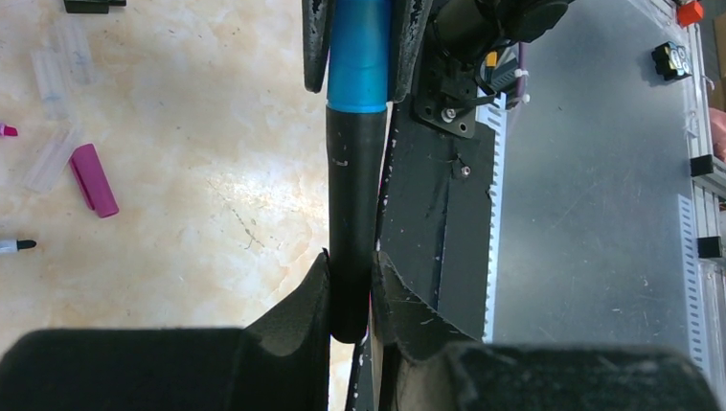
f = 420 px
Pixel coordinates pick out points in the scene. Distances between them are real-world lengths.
<question>Based on this photo, what's the distance between the spot at (194,154) and the spot at (420,318)?</question>
<answer>roughly 22.7 cm</answer>
<question>Distance between the spot at (284,202) and the spot at (179,141) please</question>
<answer>roughly 8.0 cm</answer>
<question>Estimate the camera's range to the spot at (194,154).</question>
<answer>roughly 26.9 cm</answer>
<question>Could you figure out which of the spot at (420,318) and the spot at (179,141) is farther away?</question>
<answer>the spot at (179,141)</answer>
<question>In terms of distance from the camera, does the spot at (715,25) exceed the spot at (284,202)? Write 1 for yes and 0 for no.</question>
<answer>1</answer>
<question>For the spot at (409,78) and the spot at (216,16), whose distance to the camera is larger?</question>
<answer>the spot at (216,16)</answer>
<question>What's the distance between the spot at (715,25) and the spot at (409,78)?</question>
<answer>roughly 420.6 cm</answer>
